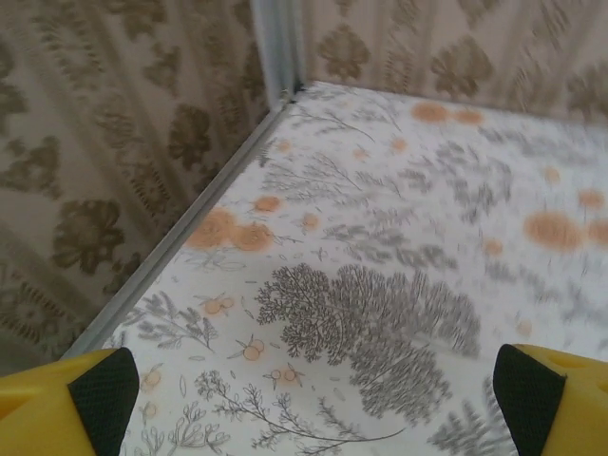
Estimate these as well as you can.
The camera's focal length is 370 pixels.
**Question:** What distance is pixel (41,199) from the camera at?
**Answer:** 25.8 cm

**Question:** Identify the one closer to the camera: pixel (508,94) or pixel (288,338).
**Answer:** pixel (288,338)

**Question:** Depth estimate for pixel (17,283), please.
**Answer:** 25.8 cm

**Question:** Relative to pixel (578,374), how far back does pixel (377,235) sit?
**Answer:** 23.2 cm

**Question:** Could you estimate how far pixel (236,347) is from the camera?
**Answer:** 25.3 cm

